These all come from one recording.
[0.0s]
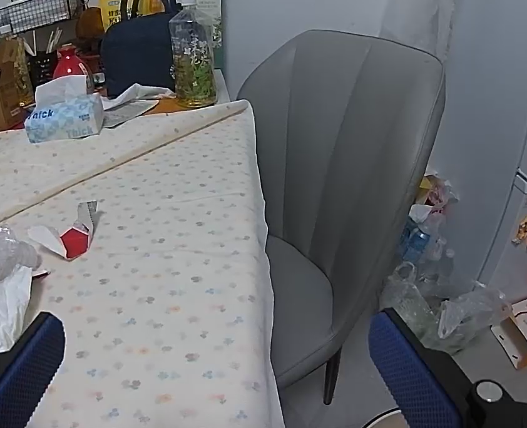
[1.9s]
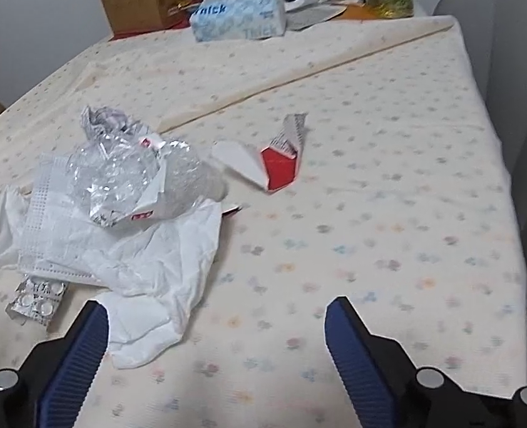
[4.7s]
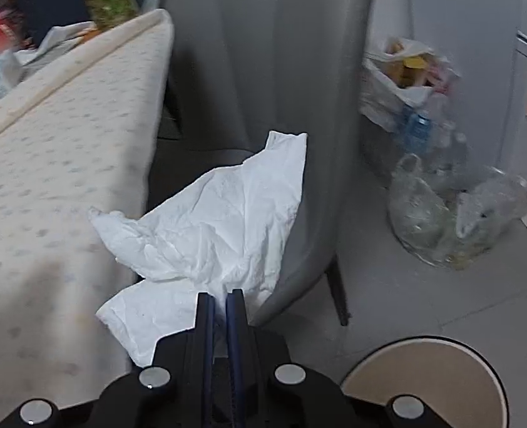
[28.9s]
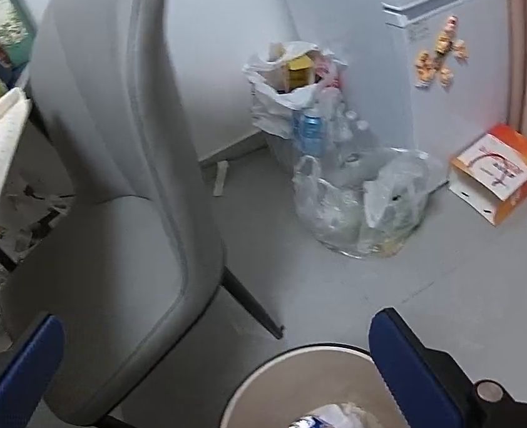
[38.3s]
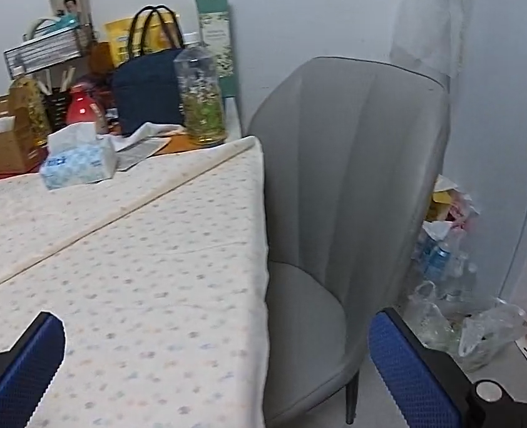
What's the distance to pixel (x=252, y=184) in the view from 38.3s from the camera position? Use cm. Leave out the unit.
63.1
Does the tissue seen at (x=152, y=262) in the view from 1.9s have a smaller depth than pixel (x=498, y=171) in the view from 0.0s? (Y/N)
Y
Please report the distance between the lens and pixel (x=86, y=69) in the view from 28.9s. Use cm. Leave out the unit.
60.1
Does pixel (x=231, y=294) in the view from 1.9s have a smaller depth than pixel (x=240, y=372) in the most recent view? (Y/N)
Y
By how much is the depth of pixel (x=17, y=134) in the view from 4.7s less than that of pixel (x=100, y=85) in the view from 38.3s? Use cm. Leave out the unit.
62.9
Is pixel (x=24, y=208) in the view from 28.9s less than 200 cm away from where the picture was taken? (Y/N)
Y
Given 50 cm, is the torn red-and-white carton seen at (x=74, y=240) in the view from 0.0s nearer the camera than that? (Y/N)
Y
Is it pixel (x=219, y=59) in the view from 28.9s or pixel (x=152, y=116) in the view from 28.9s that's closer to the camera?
pixel (x=152, y=116) in the view from 28.9s
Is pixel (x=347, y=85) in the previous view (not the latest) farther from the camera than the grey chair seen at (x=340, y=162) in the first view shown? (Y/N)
Y
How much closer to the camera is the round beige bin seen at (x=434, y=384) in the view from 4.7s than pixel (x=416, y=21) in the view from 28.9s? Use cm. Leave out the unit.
18.4
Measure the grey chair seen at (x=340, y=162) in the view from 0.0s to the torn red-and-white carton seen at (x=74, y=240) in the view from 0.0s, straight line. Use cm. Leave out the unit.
49.9
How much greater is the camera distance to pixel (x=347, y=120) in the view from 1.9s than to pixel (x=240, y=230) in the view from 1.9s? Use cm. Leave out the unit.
8.4
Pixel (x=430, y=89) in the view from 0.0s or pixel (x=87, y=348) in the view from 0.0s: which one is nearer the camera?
pixel (x=87, y=348) in the view from 0.0s
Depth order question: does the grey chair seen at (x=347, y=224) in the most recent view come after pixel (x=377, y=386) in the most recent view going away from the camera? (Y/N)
N
